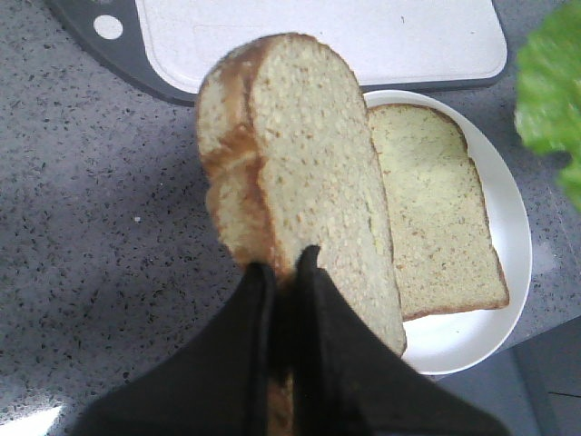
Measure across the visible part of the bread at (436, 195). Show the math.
True size ≈ 13.8 cm
Opposite edges: (420, 106), (457, 312)
Apparent size = √((457 - 420)² + (312 - 106)²) = 209 px
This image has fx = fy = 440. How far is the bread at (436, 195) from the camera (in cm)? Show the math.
Depth = focal length · true size / apparent size = 440 · 13.8 / 209 = 29.1 cm
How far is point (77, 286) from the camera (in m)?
0.221
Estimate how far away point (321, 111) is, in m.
0.143
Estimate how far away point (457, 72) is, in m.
0.355
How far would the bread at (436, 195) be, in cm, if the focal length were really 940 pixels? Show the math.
Depth = focal length · true size / apparent size = 940 · 13.8 / 209 = 62.1 cm
